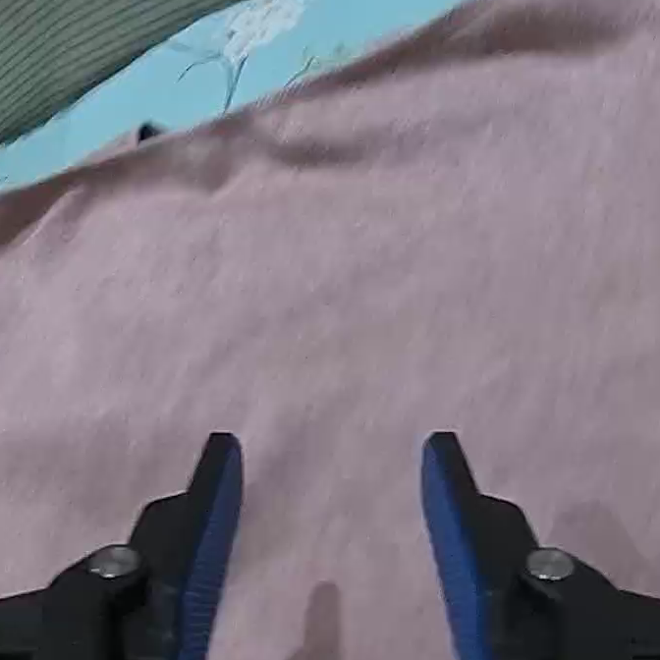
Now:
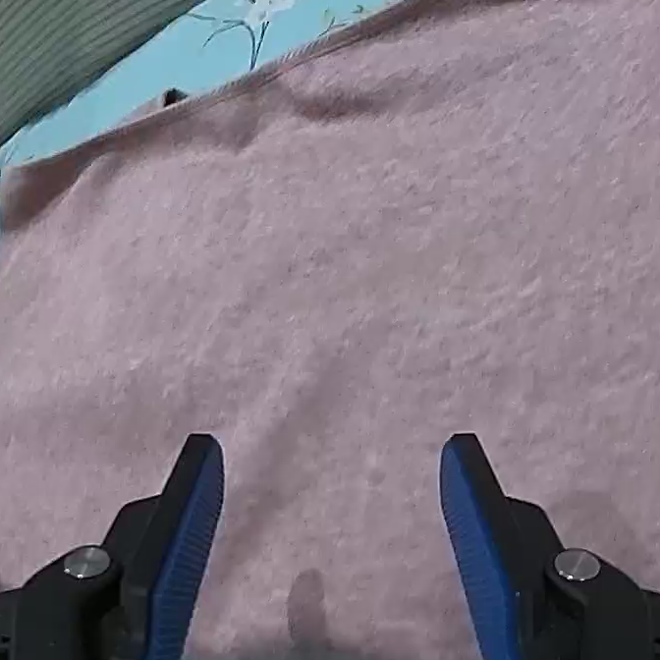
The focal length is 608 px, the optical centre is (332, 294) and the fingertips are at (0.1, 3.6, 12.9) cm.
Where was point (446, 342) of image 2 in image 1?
[413, 416]
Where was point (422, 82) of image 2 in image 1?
[399, 135]
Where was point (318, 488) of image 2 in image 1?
[285, 558]
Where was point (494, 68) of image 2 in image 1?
[472, 125]
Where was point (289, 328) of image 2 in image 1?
[257, 388]
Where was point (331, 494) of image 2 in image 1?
[298, 565]
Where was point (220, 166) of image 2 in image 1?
[192, 208]
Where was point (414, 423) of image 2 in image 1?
[380, 498]
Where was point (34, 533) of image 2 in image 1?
out of view
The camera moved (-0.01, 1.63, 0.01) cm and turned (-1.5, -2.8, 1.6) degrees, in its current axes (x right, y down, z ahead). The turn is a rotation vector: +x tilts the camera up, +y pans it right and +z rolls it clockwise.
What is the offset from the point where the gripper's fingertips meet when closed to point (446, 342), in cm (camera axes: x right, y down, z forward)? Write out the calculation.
Same point in image 1: (413, 416)
Lens distortion: small
Corrected for the turn = (413, 416) rotated by (1.5, 2.8, -1.6) degrees = (446, 398)
Disparity in y = 398 - 342 = 56 px
Pixels from centre = 398 - 294 = 104 px
Depth = (focal length * move down - pixels from centre * move ahead) / disparity = (608 * 1.63 - 104 * 0.01) / 56 = (991.04 - 1.04) / 56 = 990 / 56 = 17.7 cm
Right of the camera = (x - centre x) * depth / focal length = (446 - 332) * 17.7 / 608 = 3.3 cm
Down from the camera = (y - centre y) * depth / focal length = (342 - 294) * 17.7 / 608 = 1.4 cm
Offset = (right, down, depth) - fingertips = (3.3, 1.4, 17.7) - (0.1, 3.6, 12.9) = (3.2, -2.2, 4.8) cm
Would the fingertips close on that exact spot? no
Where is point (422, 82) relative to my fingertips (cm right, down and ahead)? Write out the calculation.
Same point in image 1: (399, 135)
Lens distortion: too large to triangulate
Estimated depth ~ 24.6 cm
Right of the camera ~ 3.9 cm
Down from the camera ~ -9.0 cm
Offset = (right, down, depth) - fingertips = (3.9, -9.0, 24.6) - (0.1, 3.6, 12.9) = (3.8, -12.6, 11.7) cm
Would the fingertips close on that exact spot? no
